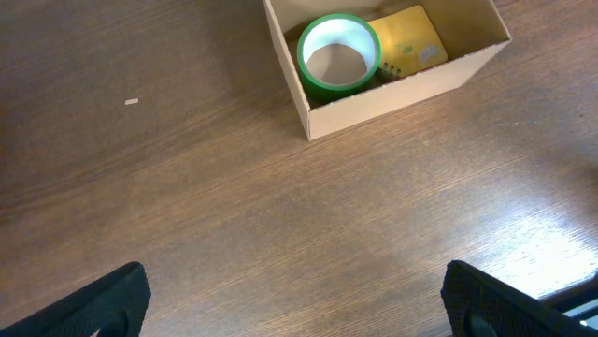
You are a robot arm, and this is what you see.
Compute the distance between the fingertips and the green tape roll at <339, 28>. -> Approx. 32.3 centimetres
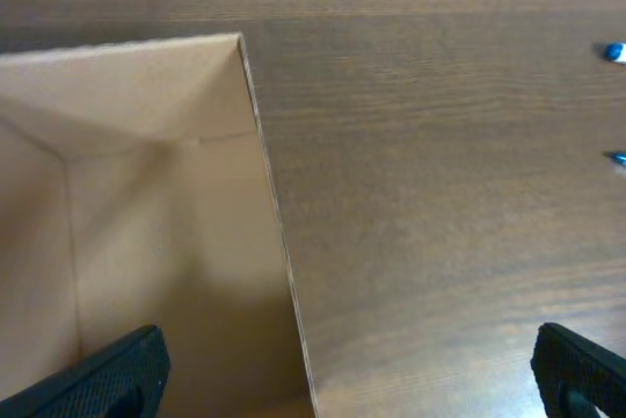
Compute the distance between the fingertips and the blue pen at <624, 52>. -> Approx. 38.6 centimetres
